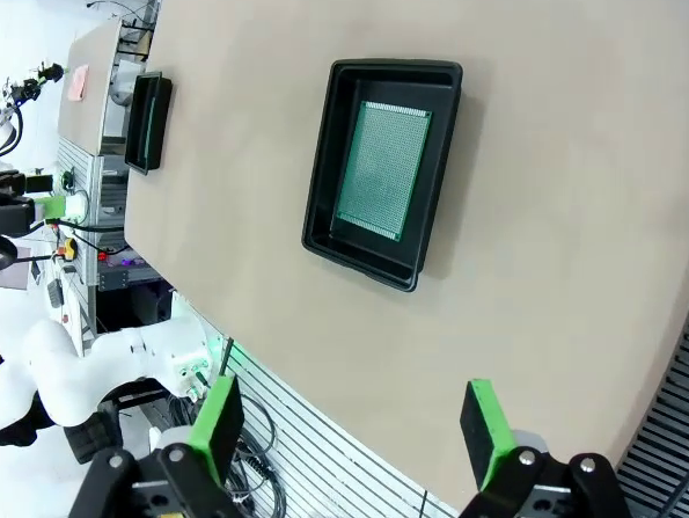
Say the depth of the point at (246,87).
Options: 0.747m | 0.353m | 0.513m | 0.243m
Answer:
0.513m
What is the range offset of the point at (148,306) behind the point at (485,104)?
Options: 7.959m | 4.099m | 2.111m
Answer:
2.111m
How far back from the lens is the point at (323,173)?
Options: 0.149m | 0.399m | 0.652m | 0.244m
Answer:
0.399m
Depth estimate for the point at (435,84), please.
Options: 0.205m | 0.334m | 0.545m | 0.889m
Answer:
0.334m
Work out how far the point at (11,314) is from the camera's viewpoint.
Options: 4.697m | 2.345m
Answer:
2.345m
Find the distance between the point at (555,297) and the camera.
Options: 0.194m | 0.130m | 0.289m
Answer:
0.289m
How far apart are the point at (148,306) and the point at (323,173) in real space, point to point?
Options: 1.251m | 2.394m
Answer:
2.394m
